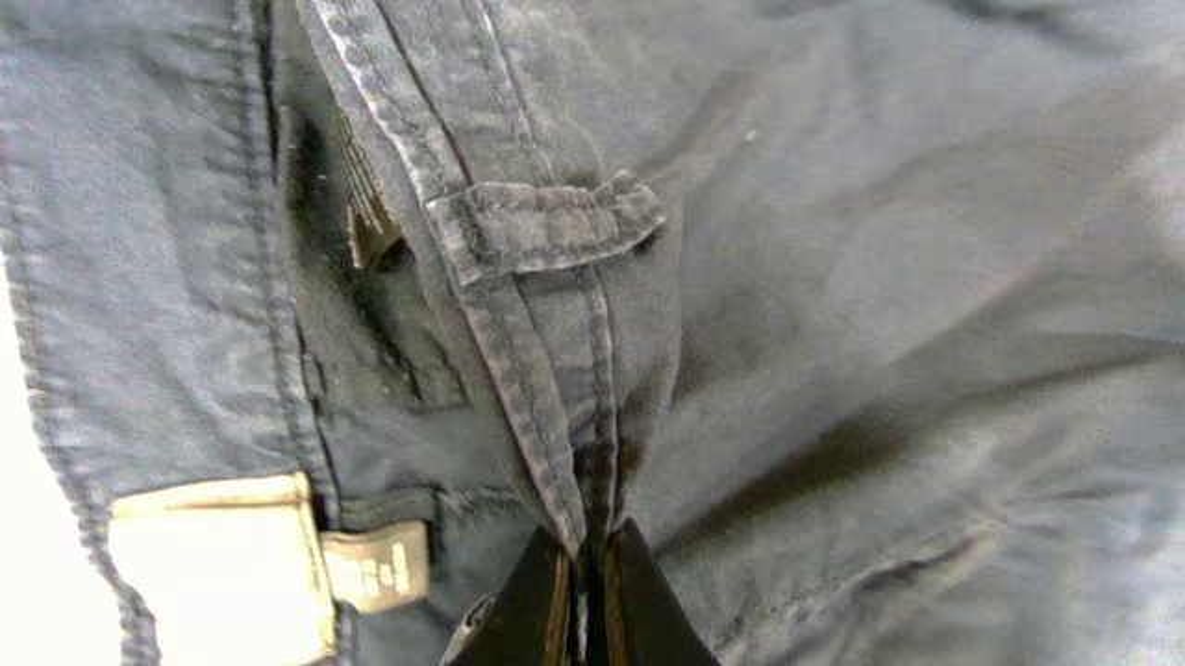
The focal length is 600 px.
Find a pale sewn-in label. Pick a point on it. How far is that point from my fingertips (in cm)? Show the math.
Where the fingertips would meet: pixel (588, 546), depth ≈ 9.5 cm
Pale sewn-in label: pixel (376, 561), depth ≈ 12.7 cm
Ahead = object depth − fingertip depth = 12.7 − 9.5 = 3.2 cm
Right of the fingertips ≈ -4.5 cm
Down from the fingertips ≈ 1.4 cm
Total distance = √(ahead² + right² + down²) = √(3.2² + (-4.5)² + 1.4²) = 5.7 cm
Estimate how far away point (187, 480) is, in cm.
12.0
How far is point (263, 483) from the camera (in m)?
0.123
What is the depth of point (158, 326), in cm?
11.7
